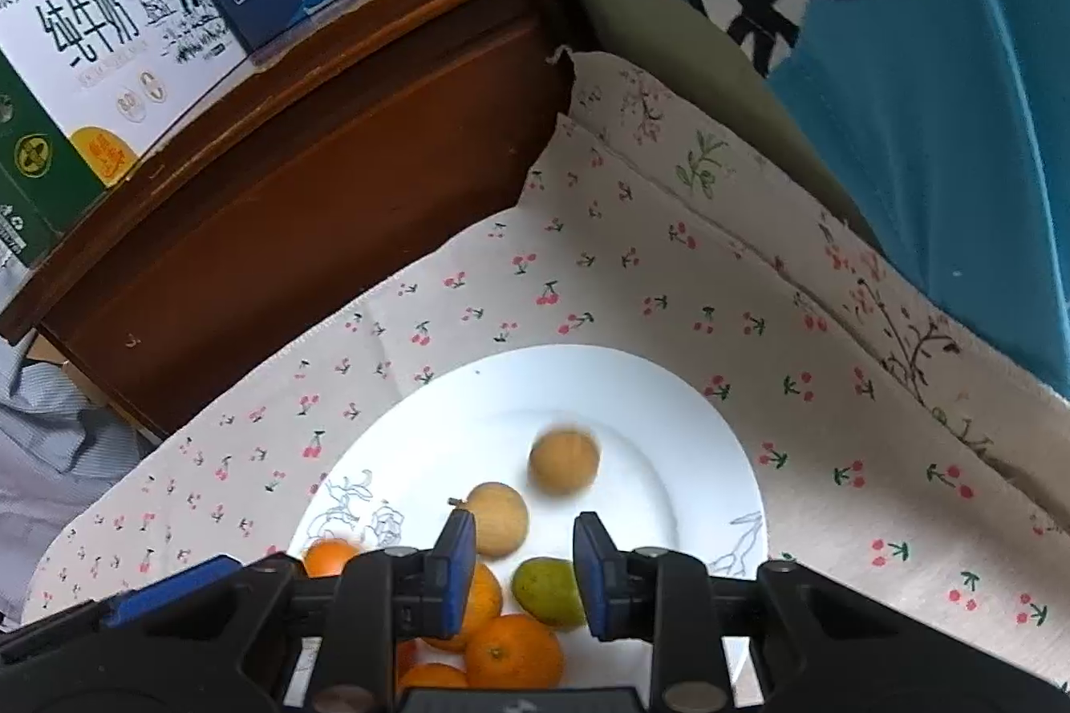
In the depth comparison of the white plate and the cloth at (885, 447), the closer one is the cloth.
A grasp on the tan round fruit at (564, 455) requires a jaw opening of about 27 mm.
